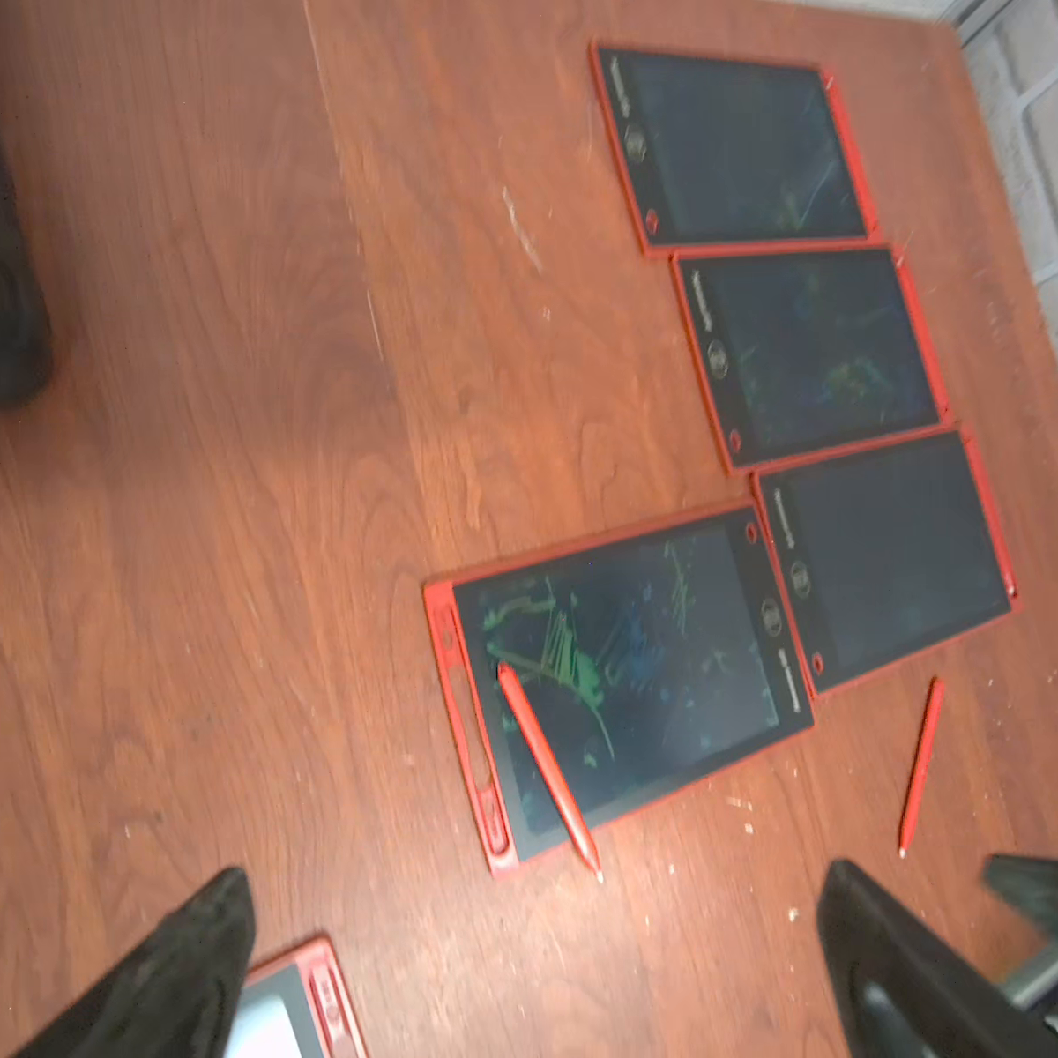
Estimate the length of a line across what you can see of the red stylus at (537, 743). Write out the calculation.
Physical span ≈ 12.2 cm
Opposite edges: (500, 663), (601, 880)
Span in pixels = √((601 − 500)² + (880 − 663)²) = 239 px
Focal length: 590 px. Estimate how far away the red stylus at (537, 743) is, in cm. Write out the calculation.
Depth = focal length × physical span / span in pixels = 590 × 12.2 / 239 = 30.1 cm
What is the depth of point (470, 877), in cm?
29.8
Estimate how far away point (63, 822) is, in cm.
24.9
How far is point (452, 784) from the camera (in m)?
0.30
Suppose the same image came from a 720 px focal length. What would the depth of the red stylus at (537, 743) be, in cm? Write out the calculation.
Depth = focal length × physical span / span in pixels = 720 × 12.2 / 239 = 36.8 cm
